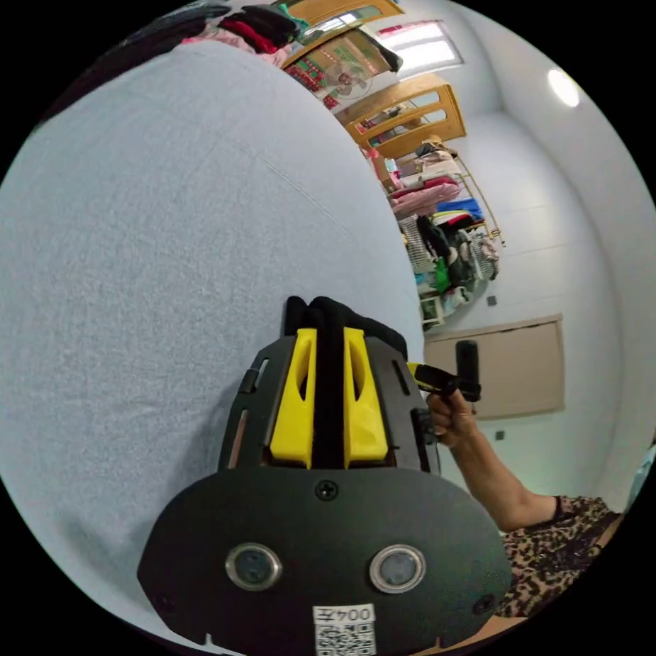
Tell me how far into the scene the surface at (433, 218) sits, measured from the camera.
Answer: 138.2 cm
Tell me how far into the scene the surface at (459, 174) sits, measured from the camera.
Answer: 145.2 cm
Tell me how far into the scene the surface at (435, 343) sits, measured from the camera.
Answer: 182.4 cm
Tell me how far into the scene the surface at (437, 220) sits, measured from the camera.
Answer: 136.7 cm
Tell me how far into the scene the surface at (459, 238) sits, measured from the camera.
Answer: 136.7 cm
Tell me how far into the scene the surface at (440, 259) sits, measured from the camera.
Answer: 137.3 cm
